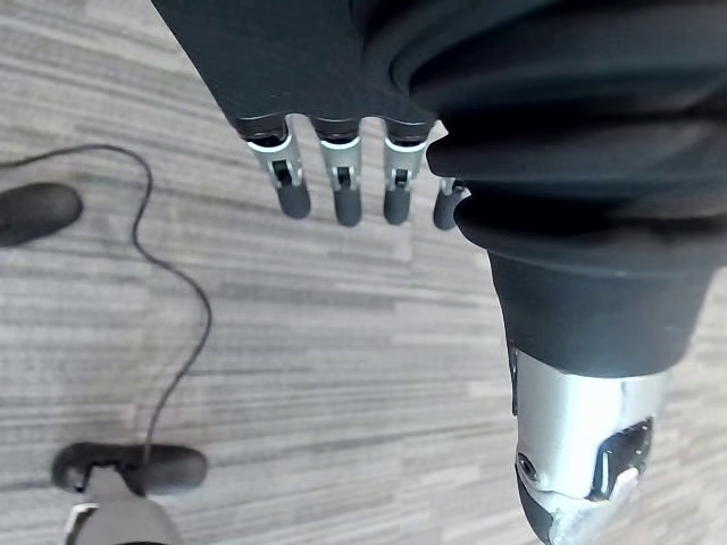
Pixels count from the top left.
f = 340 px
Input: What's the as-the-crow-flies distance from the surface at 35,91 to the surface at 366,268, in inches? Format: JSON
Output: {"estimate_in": 20.4}
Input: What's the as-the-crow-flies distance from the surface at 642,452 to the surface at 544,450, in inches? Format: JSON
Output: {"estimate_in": 1.3}
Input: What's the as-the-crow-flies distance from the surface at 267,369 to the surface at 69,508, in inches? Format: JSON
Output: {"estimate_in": 11.3}
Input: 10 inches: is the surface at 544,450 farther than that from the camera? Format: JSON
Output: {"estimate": false}
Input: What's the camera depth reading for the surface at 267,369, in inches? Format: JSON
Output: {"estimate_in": 21.7}
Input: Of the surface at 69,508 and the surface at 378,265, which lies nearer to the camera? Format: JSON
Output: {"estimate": "surface at 69,508"}
